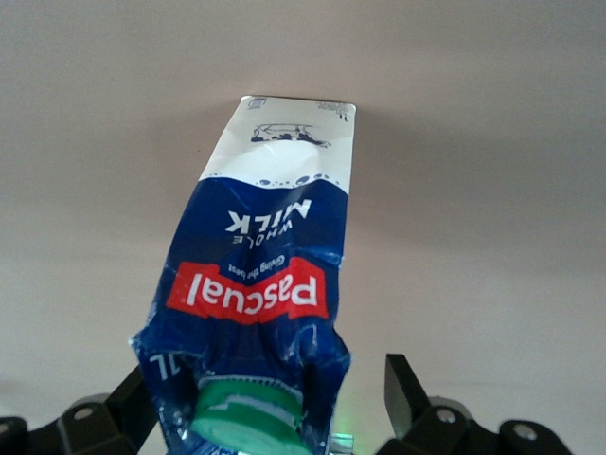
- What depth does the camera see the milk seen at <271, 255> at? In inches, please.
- Roughly 4.8in.
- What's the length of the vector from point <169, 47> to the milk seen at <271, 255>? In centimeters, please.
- Roughly 17.3cm.
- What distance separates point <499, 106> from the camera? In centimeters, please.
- Roughly 22.9cm.
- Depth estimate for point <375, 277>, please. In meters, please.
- Roughly 0.333m.
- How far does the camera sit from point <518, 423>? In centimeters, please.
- Roughly 9.9cm.
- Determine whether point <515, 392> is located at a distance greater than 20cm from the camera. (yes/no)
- Yes.
